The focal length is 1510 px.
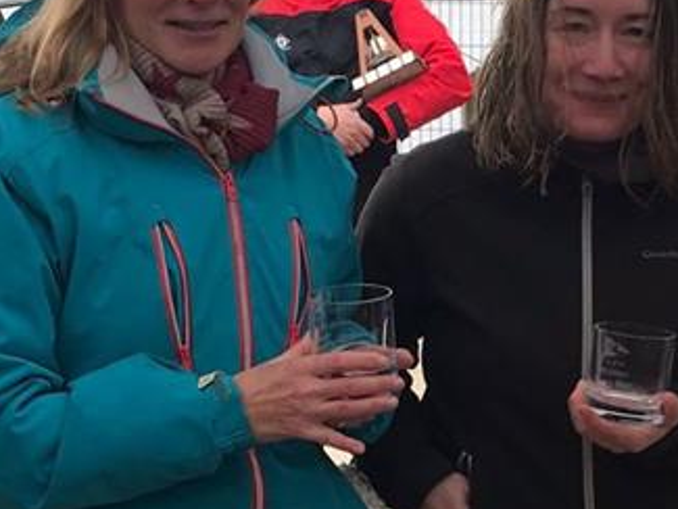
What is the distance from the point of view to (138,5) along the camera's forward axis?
1988 millimetres

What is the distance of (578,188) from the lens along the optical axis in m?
2.14

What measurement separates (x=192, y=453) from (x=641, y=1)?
2.88 feet

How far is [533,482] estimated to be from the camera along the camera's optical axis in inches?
83.7

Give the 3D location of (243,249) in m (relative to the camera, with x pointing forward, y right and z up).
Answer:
(1.95, -0.12, 0.01)

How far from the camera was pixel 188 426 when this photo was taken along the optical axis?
1.82m

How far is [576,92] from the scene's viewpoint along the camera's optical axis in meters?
2.11

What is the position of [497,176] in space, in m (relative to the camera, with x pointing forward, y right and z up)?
(2.17, 0.23, 0.11)

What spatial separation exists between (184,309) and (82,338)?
130 millimetres

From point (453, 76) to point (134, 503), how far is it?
3302mm

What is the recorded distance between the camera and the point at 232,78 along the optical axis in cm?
208

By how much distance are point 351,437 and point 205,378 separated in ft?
1.02

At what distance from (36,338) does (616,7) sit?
90cm

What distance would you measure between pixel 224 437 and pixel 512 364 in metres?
0.48

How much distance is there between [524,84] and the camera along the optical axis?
2.14 meters

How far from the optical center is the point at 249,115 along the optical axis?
2019 millimetres

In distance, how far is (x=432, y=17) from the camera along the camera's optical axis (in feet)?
16.9

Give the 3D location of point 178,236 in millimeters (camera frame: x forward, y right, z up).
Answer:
(1913, -200, 22)
